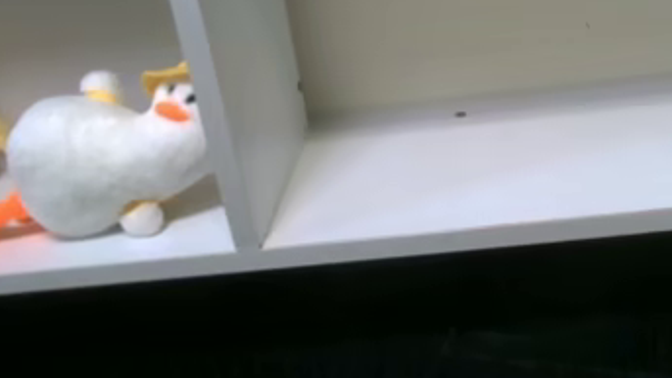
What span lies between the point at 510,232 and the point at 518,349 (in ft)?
0.28

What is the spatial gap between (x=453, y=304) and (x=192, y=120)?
0.19 meters

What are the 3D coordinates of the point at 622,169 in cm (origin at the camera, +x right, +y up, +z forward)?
(15.4, 1.1, 33.3)

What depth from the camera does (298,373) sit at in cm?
36.8

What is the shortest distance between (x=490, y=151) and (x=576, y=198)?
0.08m

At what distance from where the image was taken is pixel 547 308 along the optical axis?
1.232ft

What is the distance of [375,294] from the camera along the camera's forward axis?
0.42 metres

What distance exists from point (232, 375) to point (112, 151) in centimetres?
14.3

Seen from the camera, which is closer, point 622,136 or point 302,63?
point 622,136

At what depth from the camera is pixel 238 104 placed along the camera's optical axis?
32.0 cm

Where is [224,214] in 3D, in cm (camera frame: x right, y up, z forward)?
(-6.0, -1.4, 35.5)

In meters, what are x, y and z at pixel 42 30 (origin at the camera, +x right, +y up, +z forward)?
(-0.192, 0.104, 0.445)

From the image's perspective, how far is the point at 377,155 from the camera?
403 millimetres

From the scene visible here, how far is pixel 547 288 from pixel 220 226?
0.20m

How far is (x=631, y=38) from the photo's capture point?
432mm

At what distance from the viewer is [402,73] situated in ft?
1.51

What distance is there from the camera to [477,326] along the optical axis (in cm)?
37.4

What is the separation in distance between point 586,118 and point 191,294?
0.30 metres

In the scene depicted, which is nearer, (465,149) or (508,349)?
(508,349)

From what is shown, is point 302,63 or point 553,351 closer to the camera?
point 553,351

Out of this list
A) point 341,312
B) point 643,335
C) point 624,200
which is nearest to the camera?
point 624,200

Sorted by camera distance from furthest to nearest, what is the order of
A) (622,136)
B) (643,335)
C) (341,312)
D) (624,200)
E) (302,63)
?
(302,63), (341,312), (622,136), (643,335), (624,200)

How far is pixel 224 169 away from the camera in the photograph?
314 mm
